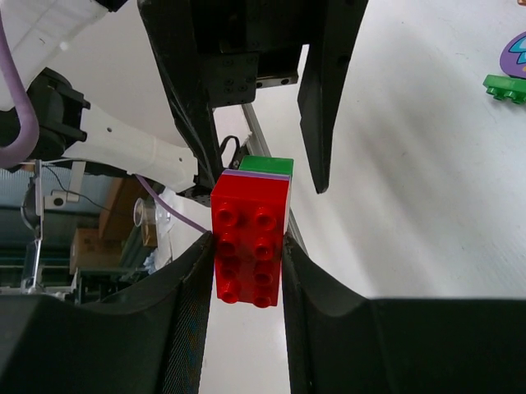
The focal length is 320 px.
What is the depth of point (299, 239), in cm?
51.5
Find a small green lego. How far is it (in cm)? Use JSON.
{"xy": [503, 88], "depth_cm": 27.6}
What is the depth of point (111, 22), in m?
0.63
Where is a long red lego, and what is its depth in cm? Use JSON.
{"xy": [249, 204], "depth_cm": 13.2}
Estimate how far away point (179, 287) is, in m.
0.09
